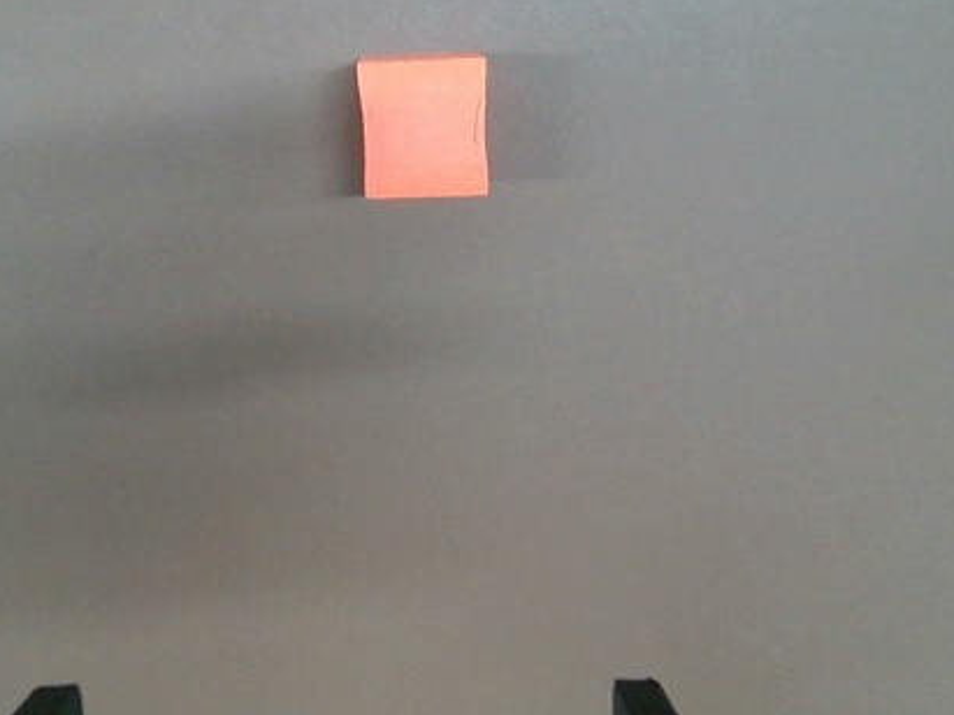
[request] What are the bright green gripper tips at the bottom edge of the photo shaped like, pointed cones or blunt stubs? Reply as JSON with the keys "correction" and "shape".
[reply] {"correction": "The gripper tips are black, not bright green.", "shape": "blunt stubs"}
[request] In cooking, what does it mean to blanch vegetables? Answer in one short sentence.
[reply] It means briefly boiling them and then cooling them quickly, often in ice water.
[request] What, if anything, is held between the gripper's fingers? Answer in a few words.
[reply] Nothing; it's empty.
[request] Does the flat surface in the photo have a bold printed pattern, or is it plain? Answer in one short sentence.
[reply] The surface is plain, with no bold printed pattern.
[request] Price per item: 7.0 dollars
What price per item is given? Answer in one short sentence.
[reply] The price given is 7.0 dollars per item.
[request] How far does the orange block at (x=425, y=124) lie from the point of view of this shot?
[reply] 42.7 cm.
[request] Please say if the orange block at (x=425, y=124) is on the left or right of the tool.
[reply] Right.
